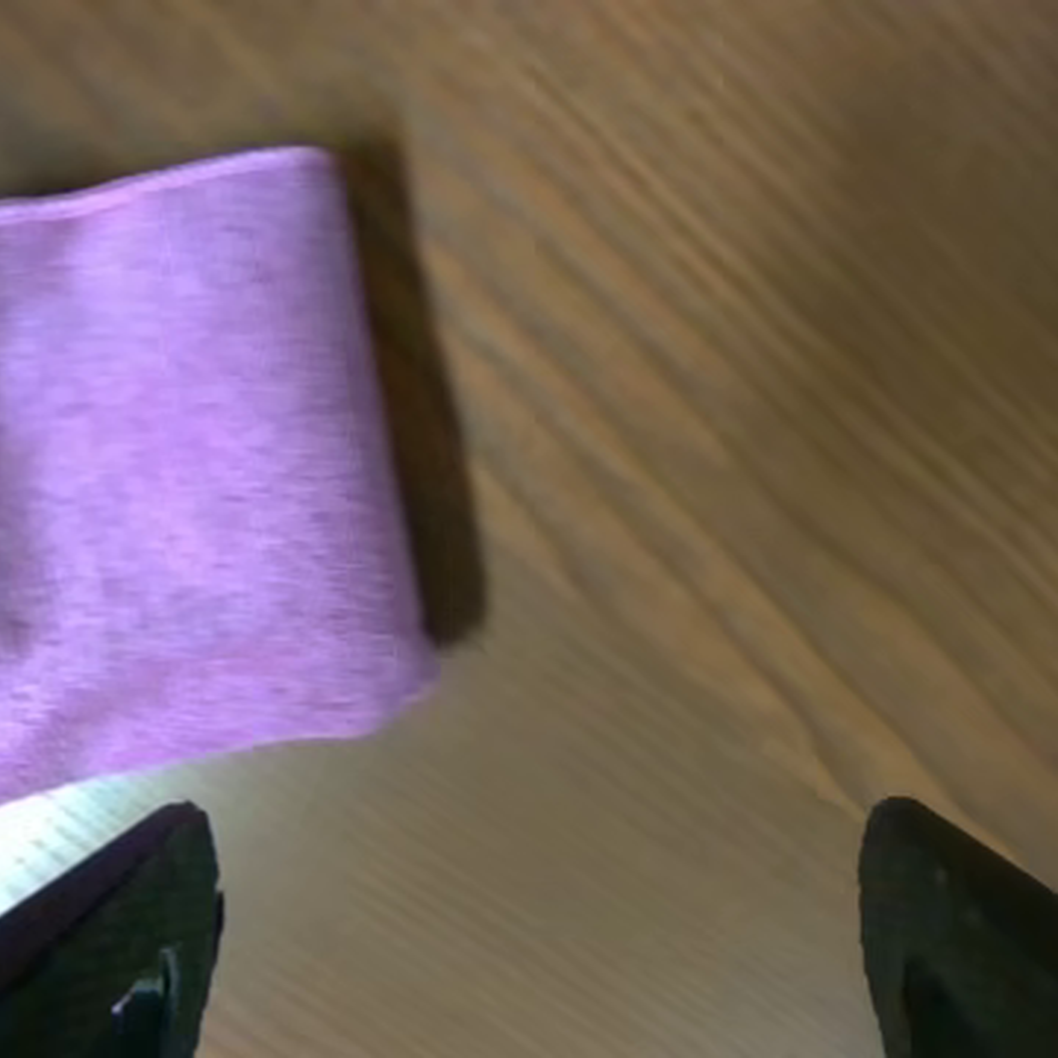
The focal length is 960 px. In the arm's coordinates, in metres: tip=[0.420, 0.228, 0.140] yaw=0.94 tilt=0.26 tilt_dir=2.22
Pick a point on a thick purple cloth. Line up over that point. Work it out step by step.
Thick purple cloth: at (16, 486)
Spot straight below the gripper: (485, 556)
Offset right in the image ≈ -0.097 m
Offset up in the image ≈ 0.024 m
Image right, in the arm's axes = (cos(yaw), sin(yaw)) = (cos(0.94), sin(0.94)) = (0.590, 0.808)
Image up, in the arm's axes = (-sin(yaw), cos(yaw)) = (-0.808, 0.590)
Move = offset right × image right + offset up × image up = -0.097 × (0.590, 0.808) + 0.024 × (-0.808, 0.590) = (-0.077, -0.064) m
Target = tip + move = (0.420, 0.228) + (-0.077, -0.064) = (0.343, 0.164) m
Distance to move = √((-0.077)² + (-0.064)²) = 0.100 m
Lined up to begin with (within 0.02 m)? 0.100 ≥ 0.02, so no
